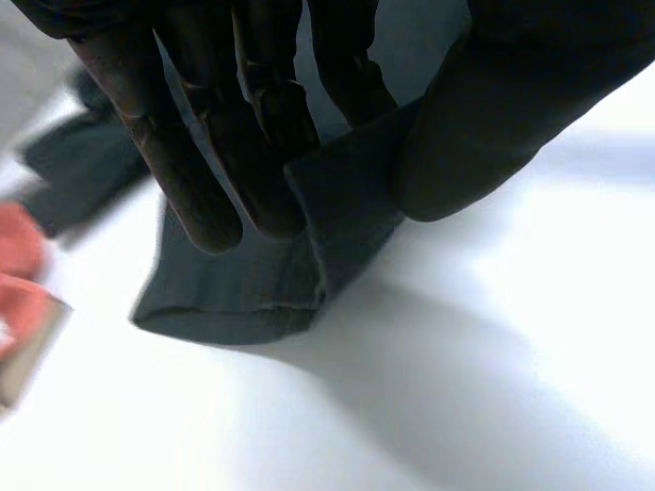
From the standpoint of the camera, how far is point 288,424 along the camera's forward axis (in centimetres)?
21.3

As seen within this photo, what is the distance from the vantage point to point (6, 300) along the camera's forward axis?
1.087 ft

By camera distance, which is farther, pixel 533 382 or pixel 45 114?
pixel 45 114

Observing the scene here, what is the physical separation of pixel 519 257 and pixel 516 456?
3.53 inches

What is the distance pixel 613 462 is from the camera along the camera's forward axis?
15.8 centimetres

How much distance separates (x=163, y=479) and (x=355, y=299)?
0.144 meters

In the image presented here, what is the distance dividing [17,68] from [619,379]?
81.3 centimetres

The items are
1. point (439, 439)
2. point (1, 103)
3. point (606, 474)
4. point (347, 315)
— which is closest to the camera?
point (606, 474)

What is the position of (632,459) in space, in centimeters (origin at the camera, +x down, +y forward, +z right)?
(8.1, 15.7, 11.5)

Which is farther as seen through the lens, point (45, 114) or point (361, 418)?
point (45, 114)

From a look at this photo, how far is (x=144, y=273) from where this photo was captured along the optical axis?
1.045 feet

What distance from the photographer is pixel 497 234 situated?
0.704 ft

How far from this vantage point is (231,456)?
217 millimetres

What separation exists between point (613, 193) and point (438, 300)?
10.1 cm

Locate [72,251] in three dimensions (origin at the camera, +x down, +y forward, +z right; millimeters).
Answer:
(6, 382, -234)

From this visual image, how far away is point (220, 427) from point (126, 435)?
69 mm

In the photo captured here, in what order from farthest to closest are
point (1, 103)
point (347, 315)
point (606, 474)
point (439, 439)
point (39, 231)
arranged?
point (1, 103) → point (39, 231) → point (347, 315) → point (439, 439) → point (606, 474)

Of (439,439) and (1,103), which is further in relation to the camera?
(1,103)

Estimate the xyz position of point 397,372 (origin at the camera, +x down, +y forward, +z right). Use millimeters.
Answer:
(62, 204, 34)

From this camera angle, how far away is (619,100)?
9.16 inches

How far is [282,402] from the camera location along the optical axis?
0.220m

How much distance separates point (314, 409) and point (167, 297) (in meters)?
0.140

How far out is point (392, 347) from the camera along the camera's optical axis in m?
0.211
